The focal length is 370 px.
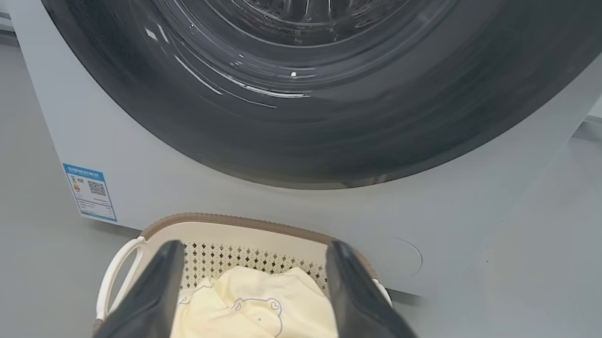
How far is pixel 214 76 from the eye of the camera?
372 millimetres

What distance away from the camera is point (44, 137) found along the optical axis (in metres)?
0.741

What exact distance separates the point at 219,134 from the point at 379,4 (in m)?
0.195

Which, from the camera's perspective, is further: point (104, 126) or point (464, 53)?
point (104, 126)

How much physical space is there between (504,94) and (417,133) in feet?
0.230

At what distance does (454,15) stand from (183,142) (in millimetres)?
275

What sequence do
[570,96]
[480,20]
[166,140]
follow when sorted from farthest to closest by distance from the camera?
[166,140] → [570,96] → [480,20]

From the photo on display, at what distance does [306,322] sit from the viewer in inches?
16.05

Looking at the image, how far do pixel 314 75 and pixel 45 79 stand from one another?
1.027 ft

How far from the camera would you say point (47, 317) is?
451 mm

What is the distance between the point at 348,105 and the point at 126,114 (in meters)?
0.257

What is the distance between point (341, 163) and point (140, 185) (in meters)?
0.289

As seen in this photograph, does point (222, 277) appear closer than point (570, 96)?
No

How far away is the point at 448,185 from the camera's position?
0.426 m

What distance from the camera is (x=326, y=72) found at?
38.4cm

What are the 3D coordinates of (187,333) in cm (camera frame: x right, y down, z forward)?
(-12.6, 18.4, 38.7)

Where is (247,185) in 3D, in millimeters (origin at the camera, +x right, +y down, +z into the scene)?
(-68, 21, 463)

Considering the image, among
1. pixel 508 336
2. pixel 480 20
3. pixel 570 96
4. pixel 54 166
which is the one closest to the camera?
pixel 480 20

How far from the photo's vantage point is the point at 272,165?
39.4 centimetres

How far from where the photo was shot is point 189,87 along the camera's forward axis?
1.206 feet

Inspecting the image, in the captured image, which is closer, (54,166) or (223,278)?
(223,278)

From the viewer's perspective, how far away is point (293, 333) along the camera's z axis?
0.396 meters

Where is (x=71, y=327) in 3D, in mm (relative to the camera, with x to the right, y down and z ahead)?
(-308, 214, 446)
